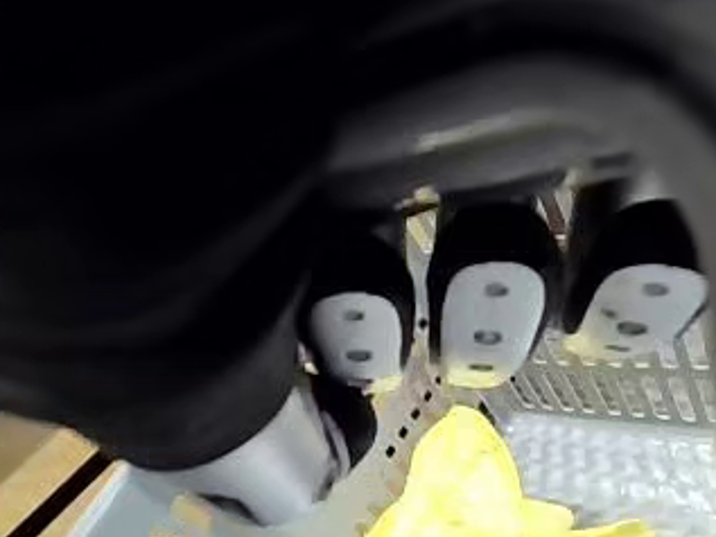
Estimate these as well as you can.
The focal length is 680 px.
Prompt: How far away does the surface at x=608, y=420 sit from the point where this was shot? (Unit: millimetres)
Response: ~327 mm

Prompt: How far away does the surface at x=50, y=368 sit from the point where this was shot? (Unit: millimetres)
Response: ~66 mm

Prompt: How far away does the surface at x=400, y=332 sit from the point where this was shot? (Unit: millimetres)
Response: ~98 mm

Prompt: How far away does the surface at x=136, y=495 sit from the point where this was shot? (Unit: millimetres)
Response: ~216 mm

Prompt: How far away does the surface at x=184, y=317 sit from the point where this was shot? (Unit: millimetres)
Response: ~66 mm

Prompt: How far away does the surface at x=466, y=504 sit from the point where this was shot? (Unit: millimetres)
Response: ~274 mm

